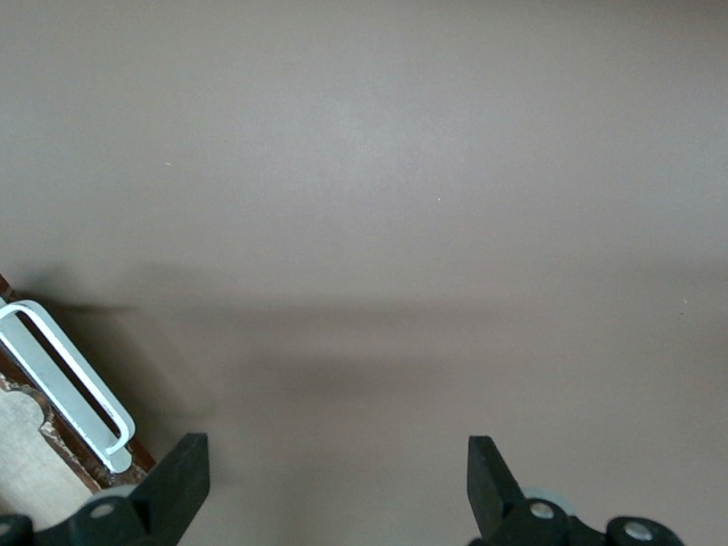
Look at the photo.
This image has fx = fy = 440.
What's the distance to the handle located at (68, 382) from the camera position?
(A) 128.9 centimeters (B) 43.8 centimeters (C) 75.2 centimeters
Answer: B
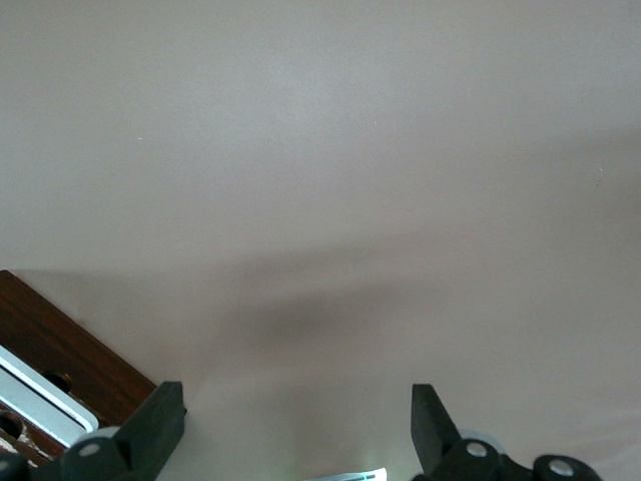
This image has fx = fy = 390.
What's the distance to the spot at pixel (75, 364) from the camera position?
(A) 184.6 centimeters (B) 99.8 centimeters (C) 54.0 centimeters (D) 341.3 centimeters
Answer: C
